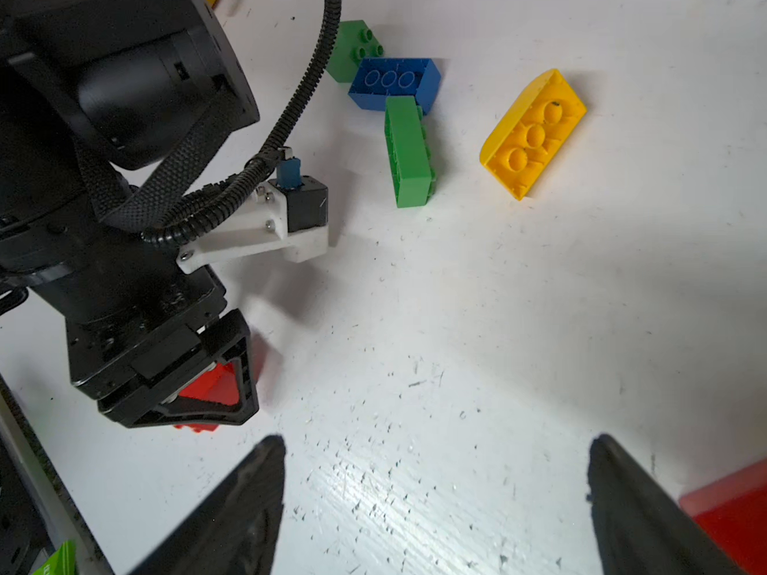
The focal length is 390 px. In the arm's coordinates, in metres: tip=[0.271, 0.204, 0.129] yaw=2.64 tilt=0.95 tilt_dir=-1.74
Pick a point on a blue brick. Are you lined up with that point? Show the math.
Blue brick: at (383, 79)
Going straight down, the gripper lands at: (538, 436)
Offset right in the image ≈ -0.086 m
Offset up in the image ≈ 0.222 m
Image right, in the arm's axes = (cos(yaw), sin(yaw)) = (cos(2.64), sin(2.64)) = (-0.877, 0.481)
Image up, in the arm's axes = (-sin(yaw), cos(yaw)) = (-0.481, -0.877)
Move = offset right × image right + offset up × image up = -0.086 × (-0.877, 0.481) + 0.222 × (-0.481, -0.877) = (-0.031, -0.236) m
New position = tip + move = (0.271, 0.204) + (-0.031, -0.236) = (0.240, -0.032) m
Length of the move = √((-0.031)² + (-0.236)²) = 0.238 m
Lined up (within 0.02 m)? 0.238 ≥ 0.02, so no
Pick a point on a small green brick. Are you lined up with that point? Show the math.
Small green brick: at (356, 43)
Going straight down, the gripper lands at: (538, 436)
Offset right in the image ≈ -0.107 m
Offset up in the image ≈ 0.256 m
Image right, in the arm's axes = (cos(yaw), sin(yaw)) = (cos(2.64), sin(2.64)) = (-0.877, 0.481)
Image up, in the arm's axes = (-sin(yaw), cos(yaw)) = (-0.481, -0.877)
Move = offset right × image right + offset up × image up = -0.107 × (-0.877, 0.481) + 0.256 × (-0.481, -0.877) = (-0.029, -0.276) m
New position = tip + move = (0.271, 0.204) + (-0.029, -0.276) = (0.242, -0.072) m
Length of the move = √((-0.029)² + (-0.276)²) = 0.278 m
Lined up (within 0.02 m)? 0.278 ≥ 0.02, so no
